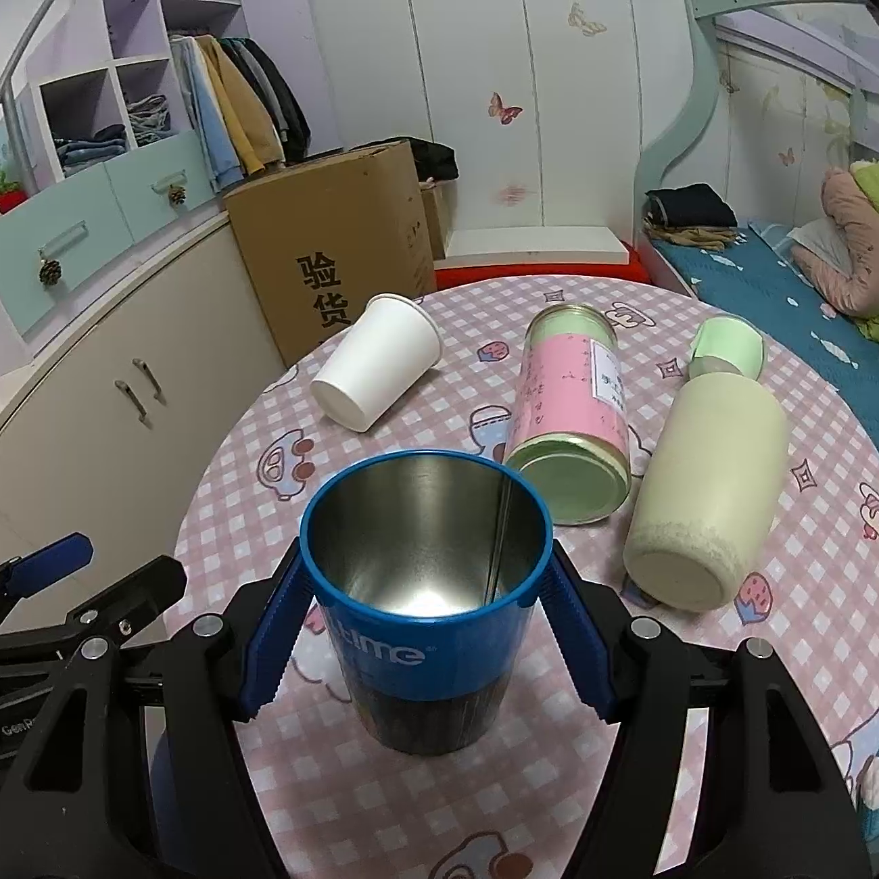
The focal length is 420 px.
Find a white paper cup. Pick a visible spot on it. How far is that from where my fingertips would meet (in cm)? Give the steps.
Where the fingertips would meet: at (425, 554), depth ≈ 12.9 cm
White paper cup: at (395, 343), depth ≈ 28.8 cm
Ahead = object depth - fingertip depth = 28.8 - 12.9 = 15.9 cm
Right of the fingertips ≈ -2.0 cm
Down from the fingertips ≈ -10.4 cm
Straight-line distance = √(ahead² + right² + down²) = √(15.9² + (-2.0)² + (-10.4)²) = 19.1 cm
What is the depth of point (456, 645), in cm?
9.1
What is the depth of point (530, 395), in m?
0.215
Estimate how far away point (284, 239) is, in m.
0.921
